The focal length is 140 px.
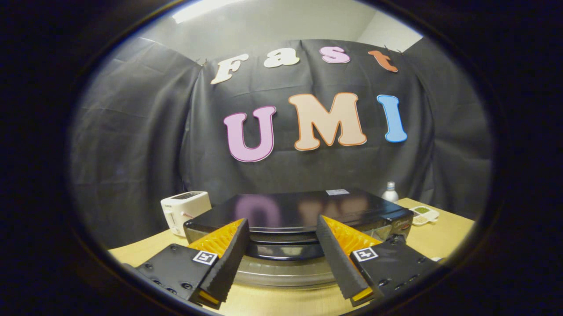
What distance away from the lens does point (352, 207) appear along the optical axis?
0.20 meters

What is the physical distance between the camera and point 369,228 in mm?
143

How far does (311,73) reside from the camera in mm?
635

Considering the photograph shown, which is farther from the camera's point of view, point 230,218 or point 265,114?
point 265,114

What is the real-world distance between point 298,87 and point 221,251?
0.78 m

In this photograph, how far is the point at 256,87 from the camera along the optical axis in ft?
2.25

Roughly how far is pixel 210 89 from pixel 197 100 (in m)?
0.13

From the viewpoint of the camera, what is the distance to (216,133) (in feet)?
2.35

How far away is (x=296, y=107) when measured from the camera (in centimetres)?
64.0

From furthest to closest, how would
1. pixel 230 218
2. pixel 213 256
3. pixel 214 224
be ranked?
pixel 230 218
pixel 214 224
pixel 213 256

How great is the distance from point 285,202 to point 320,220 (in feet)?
0.44

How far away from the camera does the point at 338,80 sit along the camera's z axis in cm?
61.0

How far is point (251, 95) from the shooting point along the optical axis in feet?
2.26

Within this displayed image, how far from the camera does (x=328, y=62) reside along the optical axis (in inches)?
24.42

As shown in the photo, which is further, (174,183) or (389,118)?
(174,183)

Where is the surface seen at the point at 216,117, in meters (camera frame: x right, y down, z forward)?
(-0.391, -0.305, 0.723)

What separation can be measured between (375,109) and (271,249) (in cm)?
78.1

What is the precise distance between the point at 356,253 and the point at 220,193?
774 millimetres

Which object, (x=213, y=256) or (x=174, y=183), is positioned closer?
(x=213, y=256)

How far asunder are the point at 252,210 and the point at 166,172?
2.466 ft

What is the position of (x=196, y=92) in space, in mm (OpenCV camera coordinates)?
(-625, -579, 761)

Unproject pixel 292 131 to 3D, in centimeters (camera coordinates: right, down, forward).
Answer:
(3.4, -17.1, 64.8)

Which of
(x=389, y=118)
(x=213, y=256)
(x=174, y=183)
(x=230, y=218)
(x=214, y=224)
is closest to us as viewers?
(x=213, y=256)
